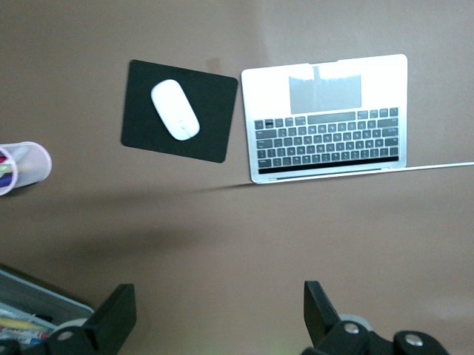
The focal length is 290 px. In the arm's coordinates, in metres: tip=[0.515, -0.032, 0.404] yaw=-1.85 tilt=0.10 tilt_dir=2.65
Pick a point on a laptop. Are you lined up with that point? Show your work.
Laptop: pixel (323, 120)
Going straight down, the gripper lands at: (238, 172)
Gap right in the picture ≈ 0.162 m
Gap up in the picture ≈ 0.098 m
Picture right, in the arm's axes = (cos(yaw), sin(yaw)) = (cos(-1.85), sin(-1.85)) = (-0.276, -0.961)
Picture up, in the arm's axes = (-sin(yaw), cos(yaw)) = (0.961, -0.276)
Move = gap right · picture right + gap up · picture up = 0.162 · (-0.276, -0.961) + 0.098 · (0.961, -0.276) = (0.049, -0.183) m
Target = tip + move = (0.515, -0.032) + (0.049, -0.183) = (0.564, -0.215) m
Length of the move = √(0.049² + (-0.183)²) = 0.189 m
Lined up (within 0.02 m)? 0.189 ≥ 0.02, so no
